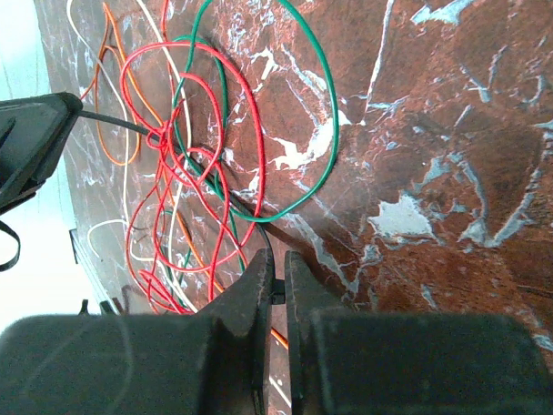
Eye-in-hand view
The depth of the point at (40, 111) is 23 cm.
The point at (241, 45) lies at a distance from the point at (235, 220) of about 8 cm.
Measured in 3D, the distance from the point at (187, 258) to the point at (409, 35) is 20 cm.
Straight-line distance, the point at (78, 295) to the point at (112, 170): 51 cm.
